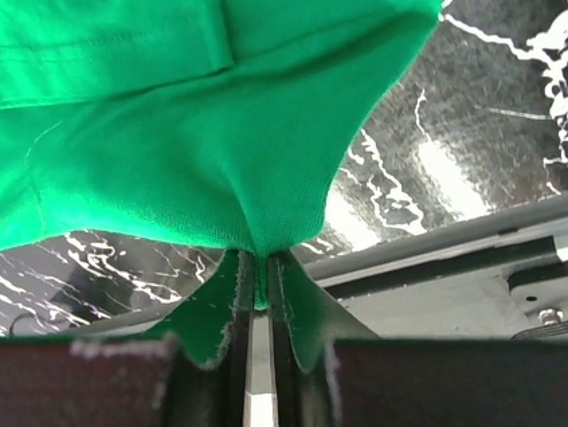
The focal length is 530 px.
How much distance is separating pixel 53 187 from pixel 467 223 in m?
0.220

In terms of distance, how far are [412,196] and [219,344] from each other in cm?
21.8

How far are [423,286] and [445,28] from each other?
184mm

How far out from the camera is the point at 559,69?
207 mm

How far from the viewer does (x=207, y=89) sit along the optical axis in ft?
0.736

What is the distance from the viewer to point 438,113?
0.234 meters

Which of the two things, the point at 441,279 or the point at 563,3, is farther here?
the point at 441,279

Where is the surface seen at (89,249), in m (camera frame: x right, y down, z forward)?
(-0.142, 0.026, 0.382)

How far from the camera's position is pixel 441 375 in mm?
34

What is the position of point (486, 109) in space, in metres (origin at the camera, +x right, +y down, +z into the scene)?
(0.088, -0.045, 0.228)

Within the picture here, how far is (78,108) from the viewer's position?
0.255 m

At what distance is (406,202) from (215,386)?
0.231 m

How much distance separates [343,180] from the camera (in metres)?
0.279

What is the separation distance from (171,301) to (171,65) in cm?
24.1

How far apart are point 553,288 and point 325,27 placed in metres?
0.202

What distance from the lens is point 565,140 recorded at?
233 mm

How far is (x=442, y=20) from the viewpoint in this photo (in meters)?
0.199

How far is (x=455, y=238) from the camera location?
317mm

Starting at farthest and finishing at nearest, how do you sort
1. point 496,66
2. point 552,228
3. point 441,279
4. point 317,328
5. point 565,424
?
point 441,279, point 552,228, point 496,66, point 317,328, point 565,424

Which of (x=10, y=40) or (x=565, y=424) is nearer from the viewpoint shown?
(x=565, y=424)

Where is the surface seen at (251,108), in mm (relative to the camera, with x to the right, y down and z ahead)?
(-13, -42, 208)

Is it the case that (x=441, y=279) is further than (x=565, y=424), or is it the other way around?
(x=441, y=279)

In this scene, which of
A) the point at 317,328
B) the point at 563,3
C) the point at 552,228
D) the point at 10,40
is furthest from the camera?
the point at 552,228
